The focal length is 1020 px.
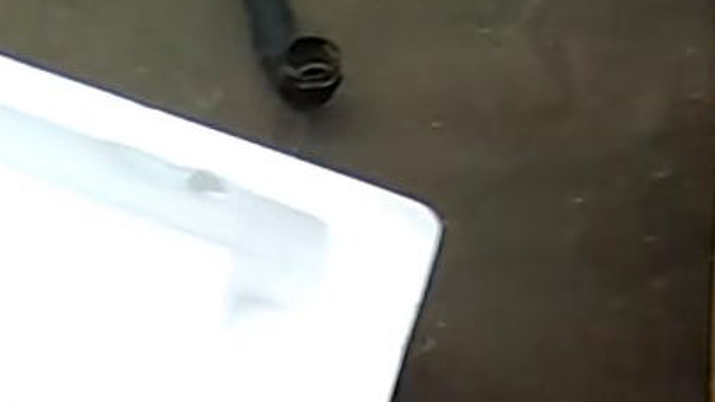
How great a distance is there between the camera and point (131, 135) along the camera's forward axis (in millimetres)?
670

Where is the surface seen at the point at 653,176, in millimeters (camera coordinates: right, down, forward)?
(262, -24, 955)

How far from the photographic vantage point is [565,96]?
100.5cm

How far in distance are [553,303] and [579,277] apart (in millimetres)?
35

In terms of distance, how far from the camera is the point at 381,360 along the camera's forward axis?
24.33 inches

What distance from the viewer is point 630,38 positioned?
1.054 meters

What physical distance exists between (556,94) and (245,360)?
1.396 ft

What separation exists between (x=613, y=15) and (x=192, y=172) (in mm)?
576

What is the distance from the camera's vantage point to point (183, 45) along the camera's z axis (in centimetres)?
99.8

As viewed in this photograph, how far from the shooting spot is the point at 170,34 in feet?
3.284

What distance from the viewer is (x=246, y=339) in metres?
0.773

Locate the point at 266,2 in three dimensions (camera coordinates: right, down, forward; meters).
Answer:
(-0.090, -0.195, 0.995)

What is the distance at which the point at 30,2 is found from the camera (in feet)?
3.406

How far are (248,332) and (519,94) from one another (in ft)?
1.258

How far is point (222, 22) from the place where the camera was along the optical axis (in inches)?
40.21

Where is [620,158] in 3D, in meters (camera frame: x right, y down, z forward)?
(0.236, -0.040, 0.965)
